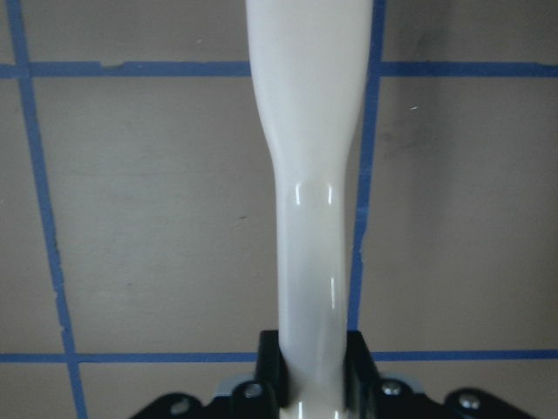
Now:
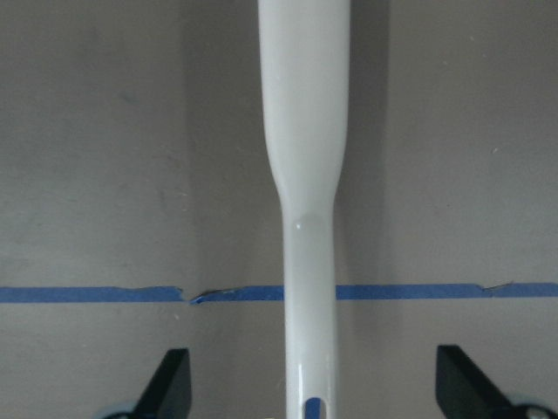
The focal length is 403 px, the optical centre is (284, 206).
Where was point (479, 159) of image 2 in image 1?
out of view
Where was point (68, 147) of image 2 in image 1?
out of view
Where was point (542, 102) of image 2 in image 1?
out of view
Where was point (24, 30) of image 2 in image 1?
out of view
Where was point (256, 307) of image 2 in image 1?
out of view
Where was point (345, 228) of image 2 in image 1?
out of view
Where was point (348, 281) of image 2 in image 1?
out of view
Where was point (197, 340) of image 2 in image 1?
out of view
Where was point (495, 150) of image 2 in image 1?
out of view
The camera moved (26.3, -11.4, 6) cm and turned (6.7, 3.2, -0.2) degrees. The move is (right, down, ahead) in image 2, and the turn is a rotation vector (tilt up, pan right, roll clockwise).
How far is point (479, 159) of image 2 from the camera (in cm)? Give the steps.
In image 1: out of view, so can't triangulate
Depth by eye ≈ 24.2 cm
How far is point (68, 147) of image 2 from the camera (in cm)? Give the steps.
In image 1: out of view, so can't triangulate
Depth by eye ≈ 22.6 cm
